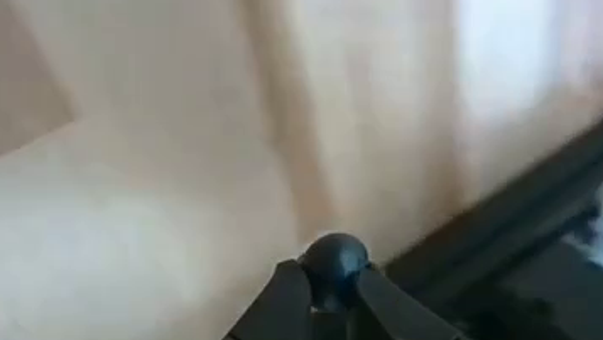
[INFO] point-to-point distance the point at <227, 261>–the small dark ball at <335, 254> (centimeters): 3.6
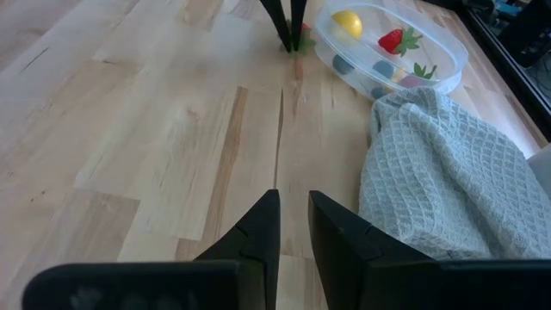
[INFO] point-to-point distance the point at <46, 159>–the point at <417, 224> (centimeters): 23.5
